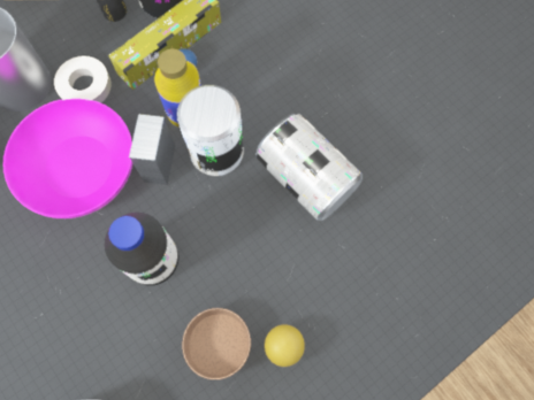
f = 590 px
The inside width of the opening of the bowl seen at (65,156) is 143 millimetres.
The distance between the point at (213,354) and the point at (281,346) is 84 millimetres.
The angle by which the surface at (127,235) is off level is 0 deg.
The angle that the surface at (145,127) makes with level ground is 0 deg.
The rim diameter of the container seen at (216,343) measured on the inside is 69 millimetres.
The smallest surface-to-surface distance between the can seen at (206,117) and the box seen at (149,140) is 19 millimetres.
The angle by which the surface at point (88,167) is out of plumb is 90 deg.
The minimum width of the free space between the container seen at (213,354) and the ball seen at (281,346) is 16 millimetres.
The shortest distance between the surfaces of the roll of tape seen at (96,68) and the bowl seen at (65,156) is 10 millimetres.
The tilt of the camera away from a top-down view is 16 deg.
